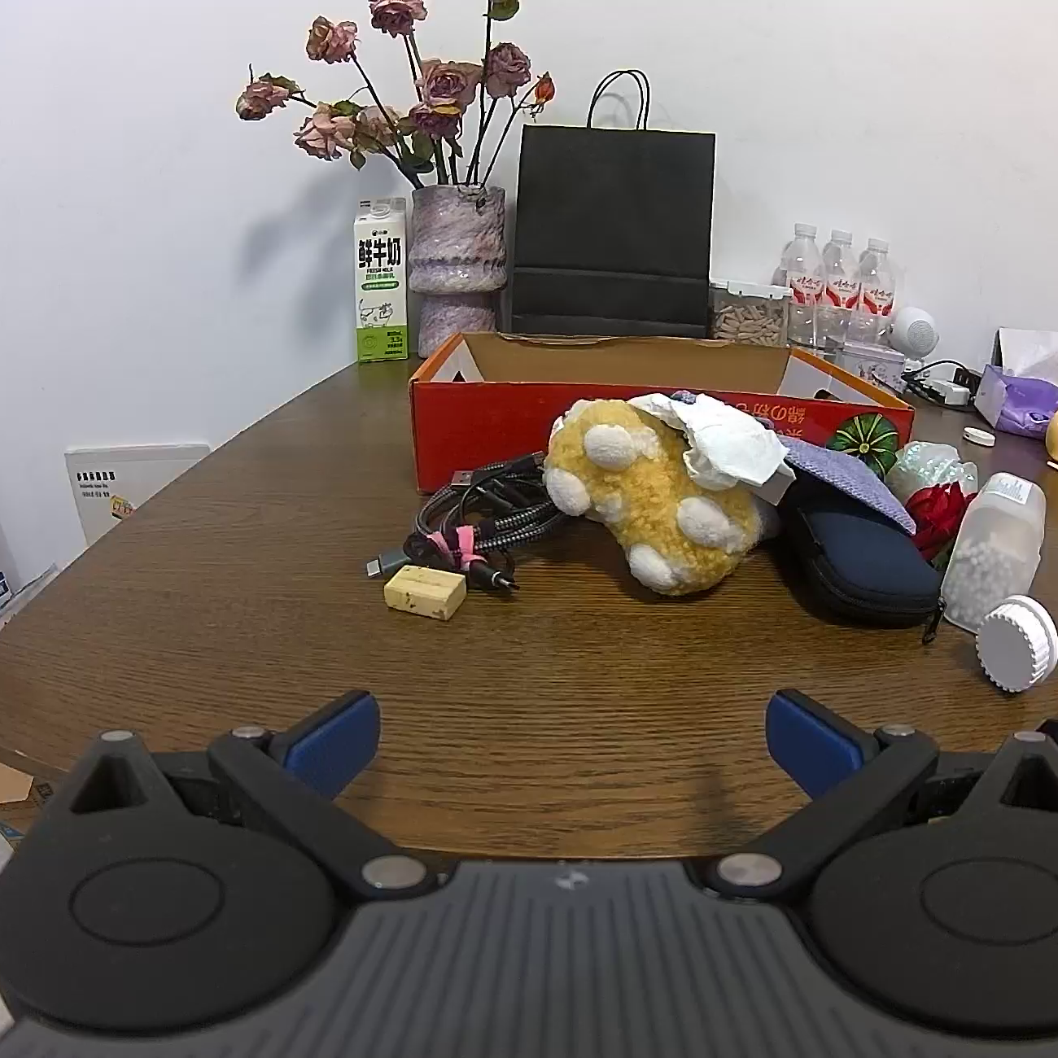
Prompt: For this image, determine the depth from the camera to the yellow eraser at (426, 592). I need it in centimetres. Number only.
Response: 25.7

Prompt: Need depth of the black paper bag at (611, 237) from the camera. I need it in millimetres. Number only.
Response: 711

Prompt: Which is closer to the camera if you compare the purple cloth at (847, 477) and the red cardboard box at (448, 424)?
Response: purple cloth

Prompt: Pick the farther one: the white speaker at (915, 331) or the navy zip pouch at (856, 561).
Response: white speaker

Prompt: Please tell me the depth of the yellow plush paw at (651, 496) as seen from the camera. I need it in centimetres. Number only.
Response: 25.8

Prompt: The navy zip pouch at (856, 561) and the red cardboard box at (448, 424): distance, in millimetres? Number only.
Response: 231

